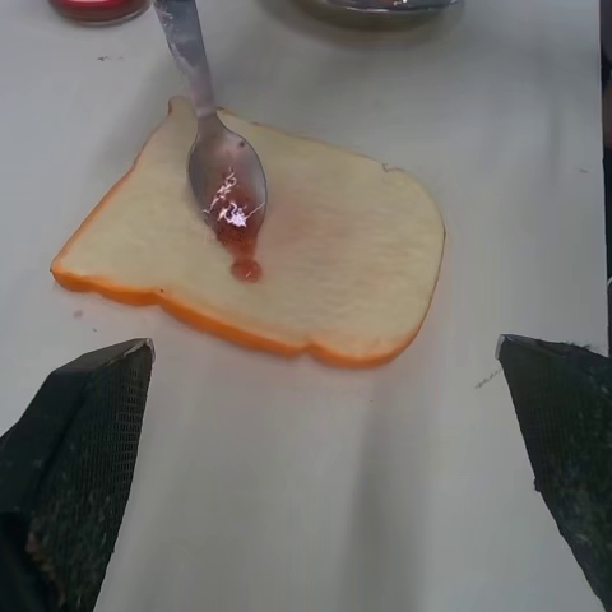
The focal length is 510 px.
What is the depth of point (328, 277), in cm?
18.9
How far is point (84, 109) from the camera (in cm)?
25.1
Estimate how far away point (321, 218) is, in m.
0.202
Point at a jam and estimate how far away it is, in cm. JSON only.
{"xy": [232, 209], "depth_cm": 19.0}
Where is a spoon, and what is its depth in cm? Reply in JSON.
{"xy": [222, 153], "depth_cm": 19.4}
